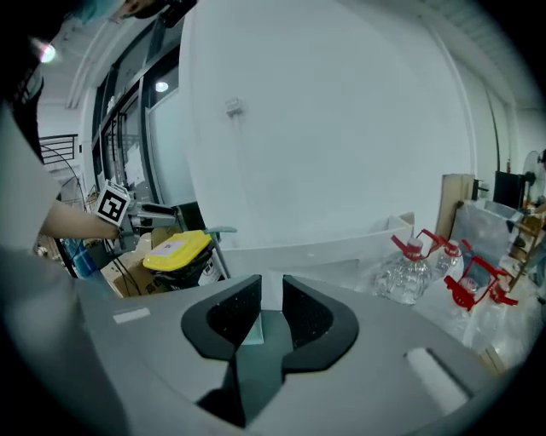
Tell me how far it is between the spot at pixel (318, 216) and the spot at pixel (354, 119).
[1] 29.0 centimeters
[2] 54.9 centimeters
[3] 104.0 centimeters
2

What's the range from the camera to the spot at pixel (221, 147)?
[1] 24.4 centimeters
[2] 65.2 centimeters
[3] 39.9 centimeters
2

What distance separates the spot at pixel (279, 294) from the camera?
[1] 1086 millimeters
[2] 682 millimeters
2

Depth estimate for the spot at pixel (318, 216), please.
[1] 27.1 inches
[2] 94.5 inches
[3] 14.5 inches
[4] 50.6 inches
1

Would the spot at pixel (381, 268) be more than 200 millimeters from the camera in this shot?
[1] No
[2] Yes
2

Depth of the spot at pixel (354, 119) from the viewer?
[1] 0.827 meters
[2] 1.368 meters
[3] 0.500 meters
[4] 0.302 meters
3

